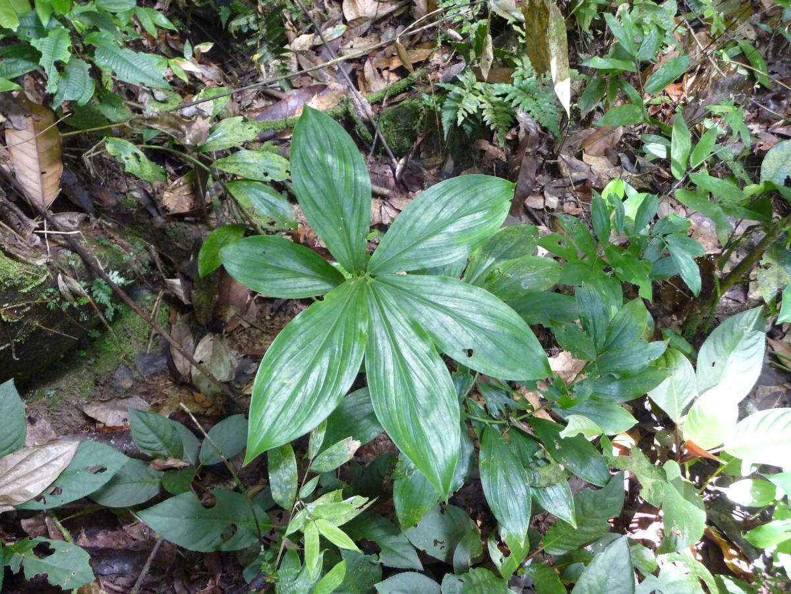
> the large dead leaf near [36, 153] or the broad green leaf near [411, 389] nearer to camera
broad green leaf
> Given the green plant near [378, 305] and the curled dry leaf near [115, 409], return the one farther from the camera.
curled dry leaf
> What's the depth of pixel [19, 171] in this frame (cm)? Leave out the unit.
90.5
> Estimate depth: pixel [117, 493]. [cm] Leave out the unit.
80.7
